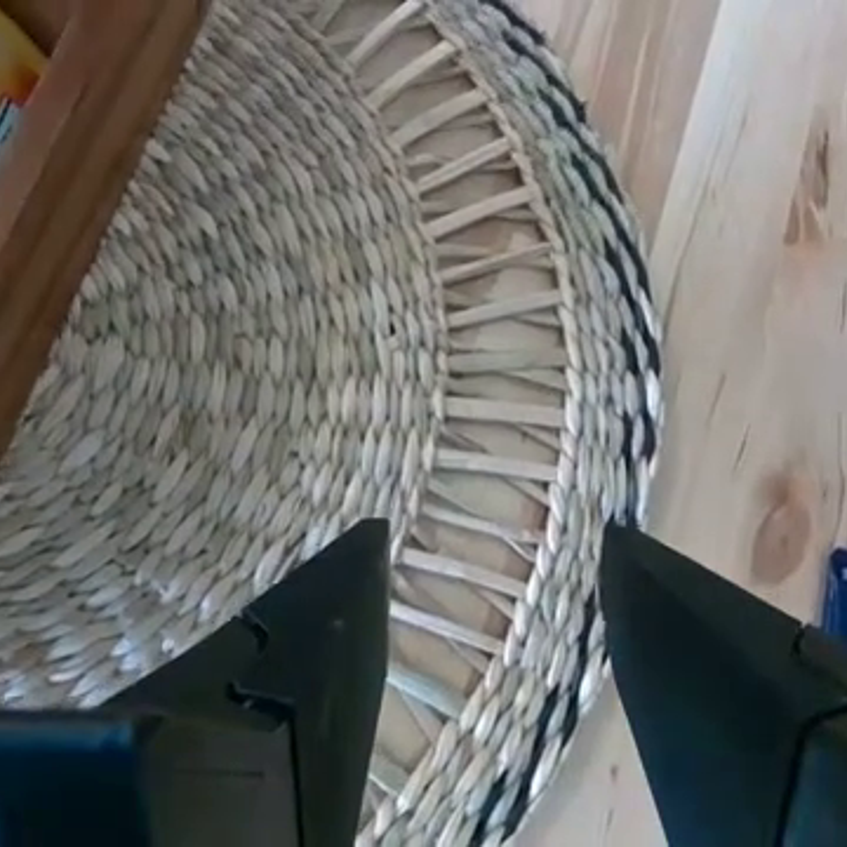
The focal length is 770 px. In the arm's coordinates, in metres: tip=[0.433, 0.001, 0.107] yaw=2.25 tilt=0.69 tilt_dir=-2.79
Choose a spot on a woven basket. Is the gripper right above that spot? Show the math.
Woven basket: at (356, 344)
Where the gripper would land: (395, 609)
Gap right in the picture ≈ -0.012 m
Gap up in the picture ≈ 0.069 m
Picture right, in the arm's axes = (cos(yaw), sin(yaw)) = (cos(2.25), sin(2.25)) = (-0.628, 0.778)
Picture up, in the arm's axes = (-sin(yaw), cos(yaw)) = (-0.778, -0.628)
Move = gap right × picture right + gap up × picture up = -0.012 × (-0.628, 0.778) + 0.069 × (-0.778, -0.628) = (-0.046, -0.053) m
Target = tip + move = (0.433, 0.001) + (-0.046, -0.053) = (0.387, -0.052) m
Length of the move = √((-0.046)² + (-0.053)²) = 0.070 m
Lined up (within 0.02 m)? 0.070 ≥ 0.02, so no
